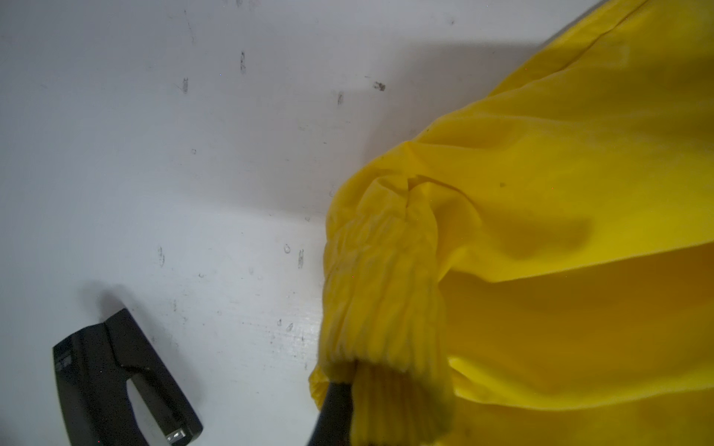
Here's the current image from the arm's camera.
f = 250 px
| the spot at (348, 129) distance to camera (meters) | 0.148 |
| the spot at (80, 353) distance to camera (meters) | 0.150 |
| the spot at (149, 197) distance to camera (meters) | 0.168 |
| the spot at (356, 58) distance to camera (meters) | 0.143 |
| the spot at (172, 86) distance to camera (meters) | 0.158 |
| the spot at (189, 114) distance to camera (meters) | 0.159 |
